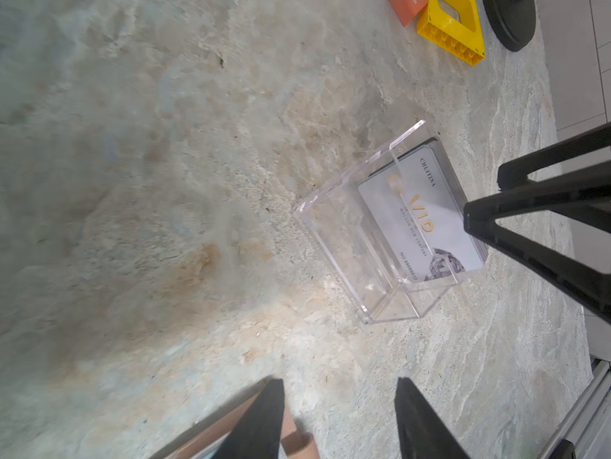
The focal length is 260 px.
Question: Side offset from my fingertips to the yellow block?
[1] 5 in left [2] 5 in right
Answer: [2] 5 in right

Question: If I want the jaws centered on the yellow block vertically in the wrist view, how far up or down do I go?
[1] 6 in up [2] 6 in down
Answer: [1] 6 in up

